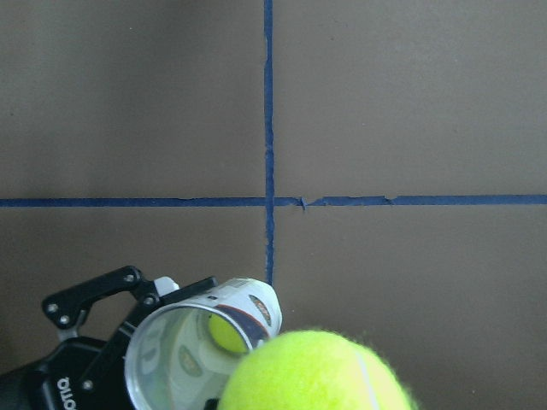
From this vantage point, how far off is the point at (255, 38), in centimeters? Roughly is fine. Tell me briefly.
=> The z-distance from the camera to the point at (255, 38) is 46 centimeters.
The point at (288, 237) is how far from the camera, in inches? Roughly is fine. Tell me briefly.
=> The point at (288, 237) sits 17 inches from the camera.
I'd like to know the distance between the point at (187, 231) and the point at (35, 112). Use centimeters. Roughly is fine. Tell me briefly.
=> The point at (35, 112) lies at a distance from the point at (187, 231) of about 24 centimeters.
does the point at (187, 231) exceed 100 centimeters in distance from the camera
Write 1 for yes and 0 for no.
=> 0
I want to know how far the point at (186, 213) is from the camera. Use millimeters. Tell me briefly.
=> In camera coordinates, the point at (186, 213) has a depth of 448 millimeters.
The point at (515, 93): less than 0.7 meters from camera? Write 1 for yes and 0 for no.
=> 1
